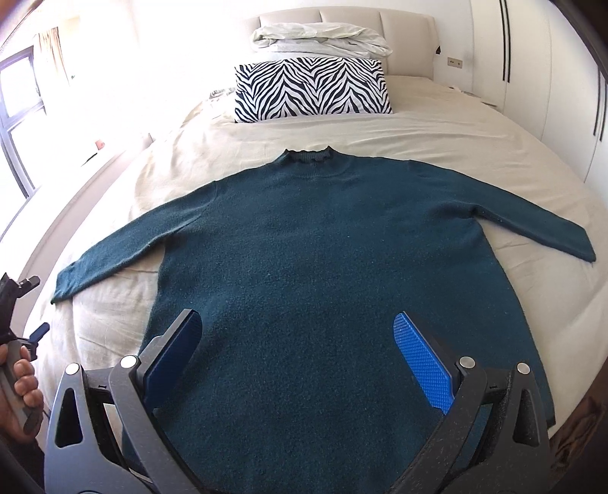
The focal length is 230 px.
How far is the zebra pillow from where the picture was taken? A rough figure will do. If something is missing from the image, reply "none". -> 69 cm
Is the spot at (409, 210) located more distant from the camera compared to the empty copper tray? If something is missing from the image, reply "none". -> none
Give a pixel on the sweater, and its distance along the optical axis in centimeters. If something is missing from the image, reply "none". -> (323, 266), 29 cm
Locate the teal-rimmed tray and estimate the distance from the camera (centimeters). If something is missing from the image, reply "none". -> none
